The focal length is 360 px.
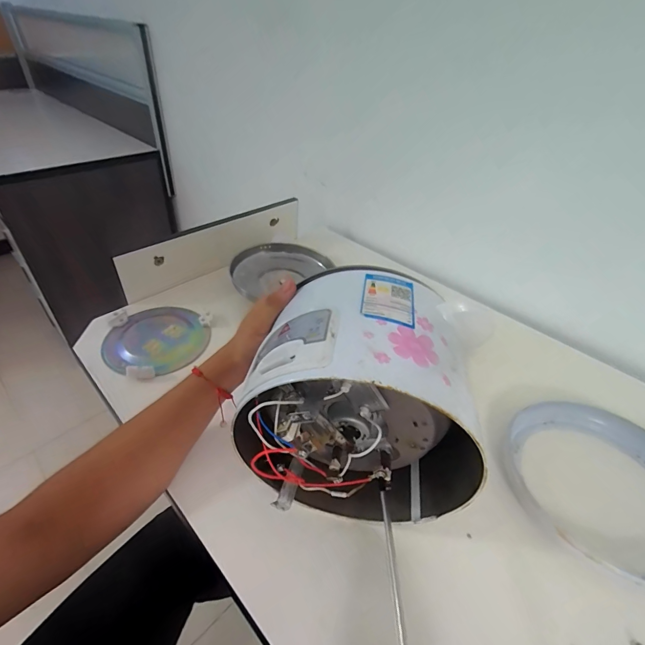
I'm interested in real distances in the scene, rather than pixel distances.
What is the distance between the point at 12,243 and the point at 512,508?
141.5 centimetres

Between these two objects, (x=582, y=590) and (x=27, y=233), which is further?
(x=27, y=233)

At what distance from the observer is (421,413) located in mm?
301

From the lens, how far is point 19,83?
5.104ft

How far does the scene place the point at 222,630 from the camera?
0.81 meters

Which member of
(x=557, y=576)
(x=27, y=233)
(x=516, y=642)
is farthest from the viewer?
(x=27, y=233)

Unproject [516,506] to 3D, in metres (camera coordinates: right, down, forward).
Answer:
(0.202, 0.194, 0.386)

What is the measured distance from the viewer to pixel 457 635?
0.31m

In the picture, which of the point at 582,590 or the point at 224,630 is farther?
the point at 224,630

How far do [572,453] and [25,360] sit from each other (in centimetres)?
201.6

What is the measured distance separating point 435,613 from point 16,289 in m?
2.04

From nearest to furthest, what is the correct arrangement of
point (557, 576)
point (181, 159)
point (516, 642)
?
point (516, 642)
point (557, 576)
point (181, 159)

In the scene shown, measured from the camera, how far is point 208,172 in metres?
1.30

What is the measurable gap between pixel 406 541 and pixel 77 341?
1.703 ft

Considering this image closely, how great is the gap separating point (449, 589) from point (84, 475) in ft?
1.19

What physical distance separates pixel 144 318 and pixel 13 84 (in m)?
1.79

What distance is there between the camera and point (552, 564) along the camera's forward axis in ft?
1.15

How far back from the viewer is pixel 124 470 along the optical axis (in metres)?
0.34

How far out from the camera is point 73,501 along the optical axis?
0.32 meters

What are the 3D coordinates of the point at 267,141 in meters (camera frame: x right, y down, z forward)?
(-0.205, -0.660, 1.325)

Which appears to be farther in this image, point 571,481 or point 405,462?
point 571,481

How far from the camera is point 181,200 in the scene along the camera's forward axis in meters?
1.36

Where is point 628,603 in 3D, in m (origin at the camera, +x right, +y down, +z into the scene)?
(0.272, 0.251, 0.331)
